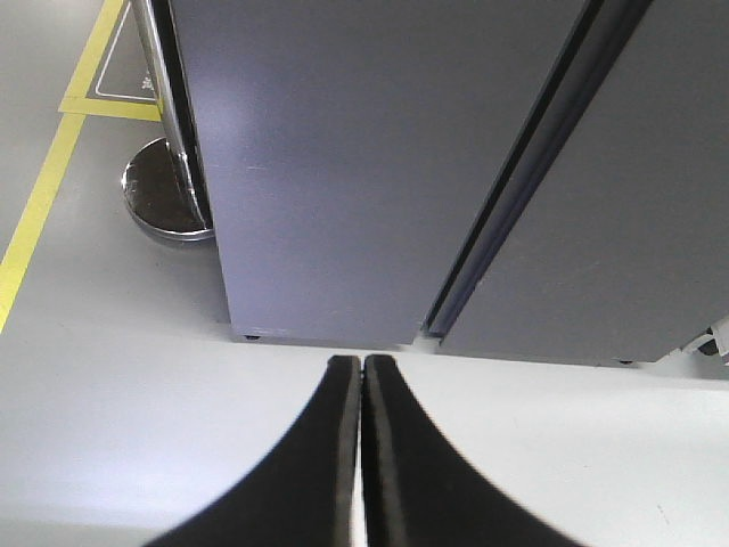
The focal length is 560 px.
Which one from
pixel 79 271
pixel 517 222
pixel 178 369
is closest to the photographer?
pixel 517 222

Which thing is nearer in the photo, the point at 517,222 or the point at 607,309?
the point at 517,222

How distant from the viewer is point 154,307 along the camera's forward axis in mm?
1210

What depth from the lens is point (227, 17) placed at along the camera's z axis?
54.0 cm

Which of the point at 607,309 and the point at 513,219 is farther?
the point at 607,309

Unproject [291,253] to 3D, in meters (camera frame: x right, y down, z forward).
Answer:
(-0.120, -0.003, 0.898)

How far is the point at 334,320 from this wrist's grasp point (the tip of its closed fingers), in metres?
0.970

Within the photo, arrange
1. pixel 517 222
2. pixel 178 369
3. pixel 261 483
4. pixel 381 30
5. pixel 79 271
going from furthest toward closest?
1. pixel 79 271
2. pixel 178 369
3. pixel 517 222
4. pixel 381 30
5. pixel 261 483

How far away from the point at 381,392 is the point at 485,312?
95.8cm

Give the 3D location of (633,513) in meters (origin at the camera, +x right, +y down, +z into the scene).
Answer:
(0.503, 0.485, 1.063)

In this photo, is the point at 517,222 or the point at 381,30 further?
the point at 517,222

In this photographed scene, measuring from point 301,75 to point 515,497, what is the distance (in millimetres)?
454

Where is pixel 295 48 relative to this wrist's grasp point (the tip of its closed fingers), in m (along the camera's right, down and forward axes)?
(-0.071, -0.239, 0.446)

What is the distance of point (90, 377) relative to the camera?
3.604ft

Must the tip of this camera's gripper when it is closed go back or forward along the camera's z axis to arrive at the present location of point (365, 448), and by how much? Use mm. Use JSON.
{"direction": "back", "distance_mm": 24}

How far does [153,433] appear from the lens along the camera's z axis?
107.4cm

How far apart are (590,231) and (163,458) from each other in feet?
2.798

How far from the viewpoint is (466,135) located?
659 mm

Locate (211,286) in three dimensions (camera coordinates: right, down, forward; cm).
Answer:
(-34.4, 6.9, 125.2)

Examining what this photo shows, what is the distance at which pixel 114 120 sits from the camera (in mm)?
1456

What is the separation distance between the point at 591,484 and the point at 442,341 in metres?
0.371

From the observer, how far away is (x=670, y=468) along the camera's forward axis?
95.2cm

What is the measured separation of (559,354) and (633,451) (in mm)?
251

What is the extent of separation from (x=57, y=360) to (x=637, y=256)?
1.072 m

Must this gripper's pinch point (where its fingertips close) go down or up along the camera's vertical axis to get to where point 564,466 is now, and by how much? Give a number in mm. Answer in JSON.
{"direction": "down", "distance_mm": 325}

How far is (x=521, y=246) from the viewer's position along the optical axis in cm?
85.5

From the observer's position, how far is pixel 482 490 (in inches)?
2.76
